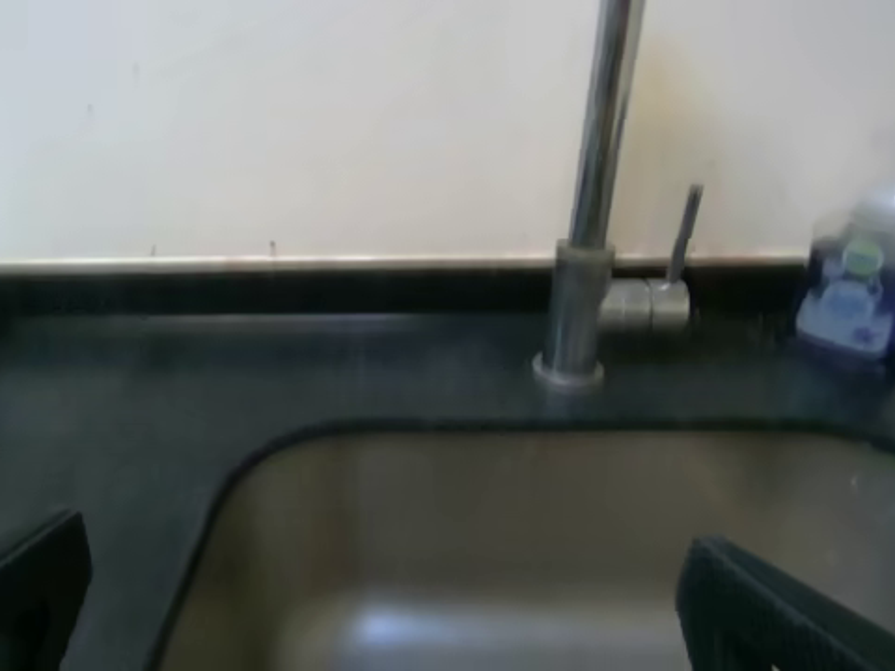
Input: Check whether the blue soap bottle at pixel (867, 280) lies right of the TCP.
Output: yes
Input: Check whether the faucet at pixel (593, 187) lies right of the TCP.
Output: yes
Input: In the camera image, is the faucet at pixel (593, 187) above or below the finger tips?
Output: above
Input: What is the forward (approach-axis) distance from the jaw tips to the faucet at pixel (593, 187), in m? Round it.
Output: around 0.26 m
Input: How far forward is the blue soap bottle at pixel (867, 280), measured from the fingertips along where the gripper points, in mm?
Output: around 266 mm
